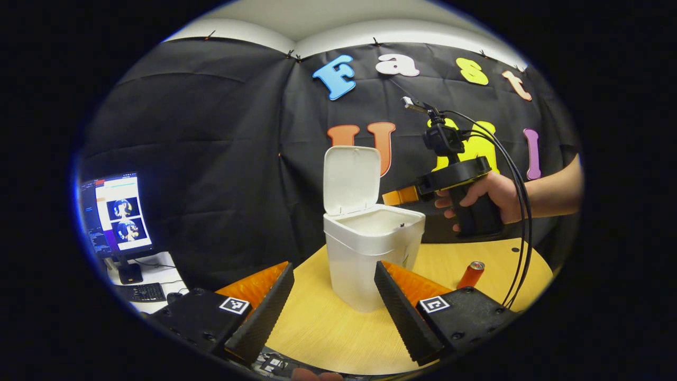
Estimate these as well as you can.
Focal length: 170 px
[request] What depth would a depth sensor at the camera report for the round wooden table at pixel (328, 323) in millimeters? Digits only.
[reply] 322
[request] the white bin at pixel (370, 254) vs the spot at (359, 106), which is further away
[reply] spot at (359, 106)
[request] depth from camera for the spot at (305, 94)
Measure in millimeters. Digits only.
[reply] 801
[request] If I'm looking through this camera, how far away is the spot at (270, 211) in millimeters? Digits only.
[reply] 813
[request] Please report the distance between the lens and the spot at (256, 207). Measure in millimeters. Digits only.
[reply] 754
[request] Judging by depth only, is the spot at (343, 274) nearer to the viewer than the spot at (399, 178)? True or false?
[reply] true
